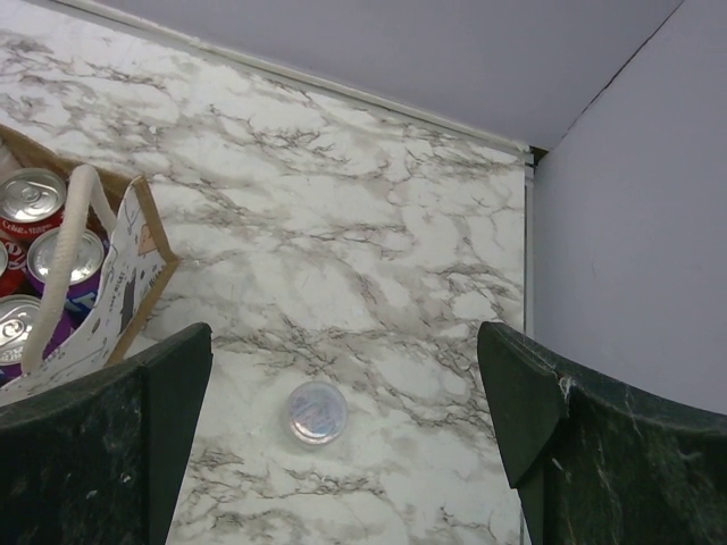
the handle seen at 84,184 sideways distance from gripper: Left: 15 centimetres.
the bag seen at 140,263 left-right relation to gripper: Left.
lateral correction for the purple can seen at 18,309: Left: 25 centimetres.
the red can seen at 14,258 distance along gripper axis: 16 centimetres.
